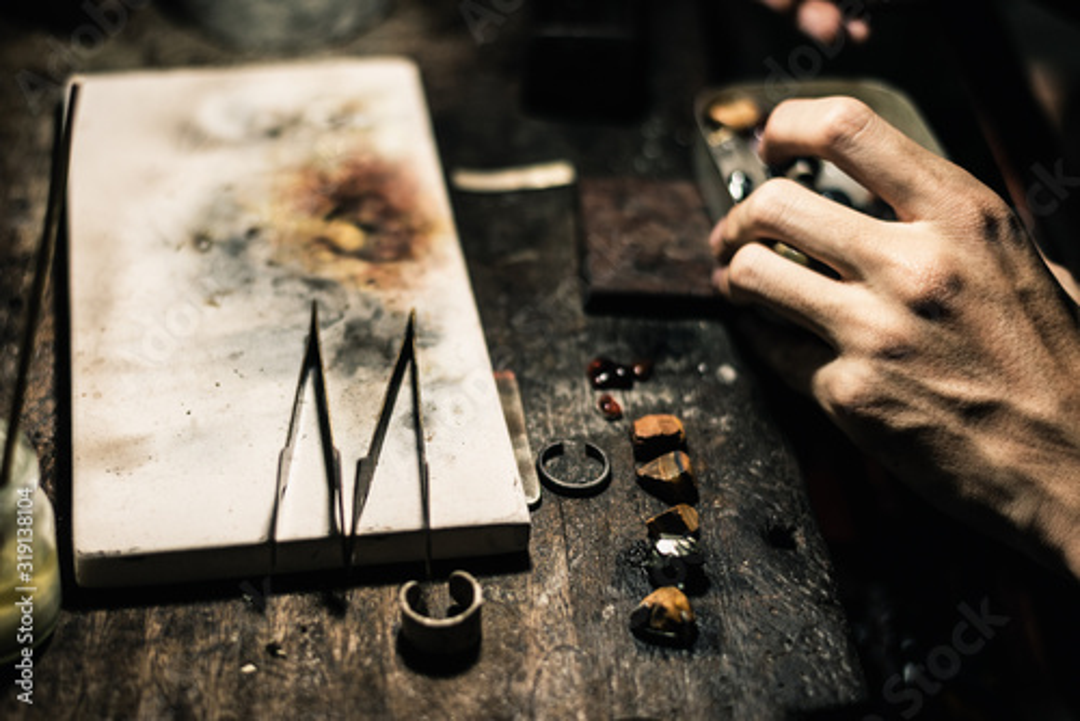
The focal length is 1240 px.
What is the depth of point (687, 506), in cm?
34.1
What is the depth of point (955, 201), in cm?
34.5
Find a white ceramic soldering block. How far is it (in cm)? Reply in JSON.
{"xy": [238, 322], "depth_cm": 36.4}
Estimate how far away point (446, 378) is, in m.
0.356
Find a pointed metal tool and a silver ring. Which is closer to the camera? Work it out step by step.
Pointed metal tool: at (325, 439), depth ≈ 33.6 cm
Silver ring: at (443, 627), depth ≈ 30.1 cm
Compare the depths: 30.1 < 33.6
Closer to the camera: silver ring
